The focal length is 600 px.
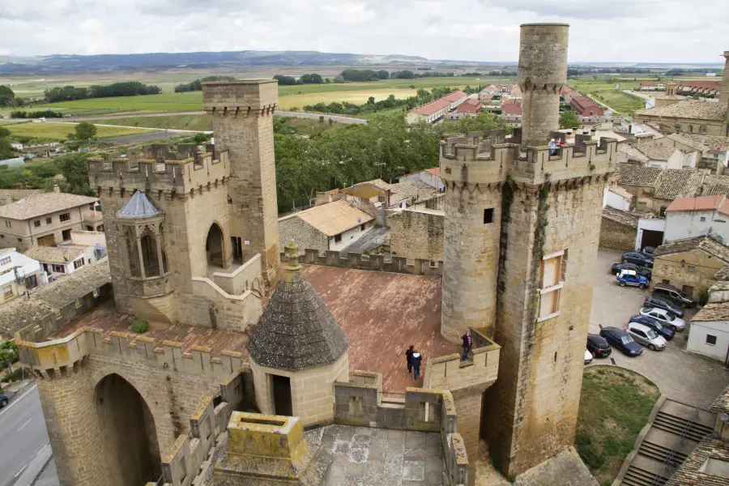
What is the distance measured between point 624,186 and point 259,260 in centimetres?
5042

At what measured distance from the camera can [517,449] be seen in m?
22.9

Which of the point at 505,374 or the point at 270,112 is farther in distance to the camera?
the point at 270,112

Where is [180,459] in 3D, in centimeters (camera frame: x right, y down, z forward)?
(-441, 518, 1427)

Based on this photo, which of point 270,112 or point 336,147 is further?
point 336,147

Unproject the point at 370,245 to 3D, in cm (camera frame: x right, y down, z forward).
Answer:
(49, 23, 4766)

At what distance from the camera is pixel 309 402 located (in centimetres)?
1527

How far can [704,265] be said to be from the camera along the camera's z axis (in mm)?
44594

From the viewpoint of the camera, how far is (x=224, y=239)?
27266 millimetres

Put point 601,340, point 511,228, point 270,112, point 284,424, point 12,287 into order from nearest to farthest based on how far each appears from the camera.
1. point 284,424
2. point 511,228
3. point 270,112
4. point 601,340
5. point 12,287

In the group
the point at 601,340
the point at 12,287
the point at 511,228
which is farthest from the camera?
the point at 12,287

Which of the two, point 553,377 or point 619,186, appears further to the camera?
point 619,186

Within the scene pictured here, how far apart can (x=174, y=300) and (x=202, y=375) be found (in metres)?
4.73

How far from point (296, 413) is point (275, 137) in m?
65.4

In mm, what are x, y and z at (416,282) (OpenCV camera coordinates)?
(2505, 1884, 28594)

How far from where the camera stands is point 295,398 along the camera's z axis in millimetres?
15125

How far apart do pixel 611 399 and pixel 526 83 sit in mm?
18869

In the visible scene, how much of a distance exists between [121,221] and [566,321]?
1764 cm

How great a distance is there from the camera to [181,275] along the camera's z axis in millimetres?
24531

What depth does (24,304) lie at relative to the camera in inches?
1887

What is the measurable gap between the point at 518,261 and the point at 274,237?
41.1 ft

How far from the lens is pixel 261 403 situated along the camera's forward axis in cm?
1605

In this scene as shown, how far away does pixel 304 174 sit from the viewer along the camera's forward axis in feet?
228
